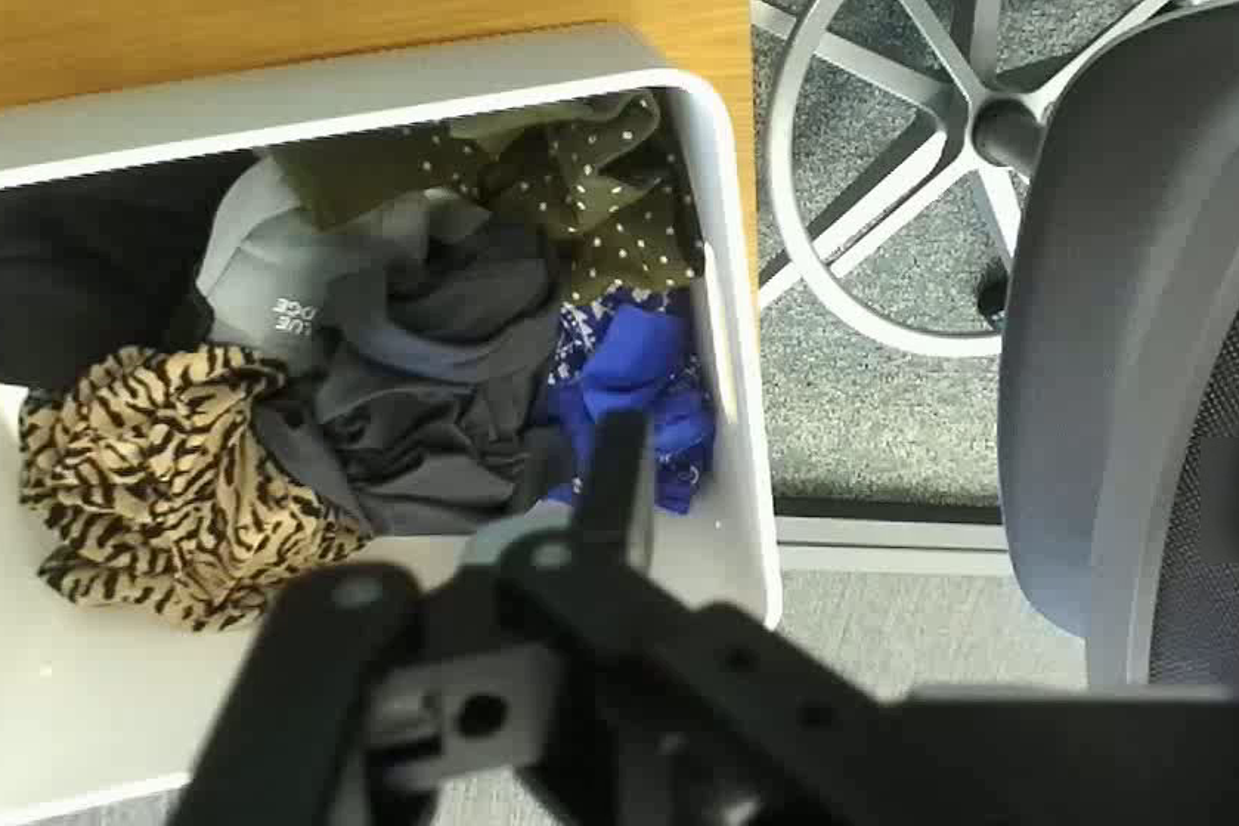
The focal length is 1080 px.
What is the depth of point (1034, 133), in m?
1.01
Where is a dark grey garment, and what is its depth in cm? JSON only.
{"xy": [399, 432], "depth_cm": 48.3}
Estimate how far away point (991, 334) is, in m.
1.17
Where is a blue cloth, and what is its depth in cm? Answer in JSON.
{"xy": [622, 355], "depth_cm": 54.8}
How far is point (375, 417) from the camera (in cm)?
47.3
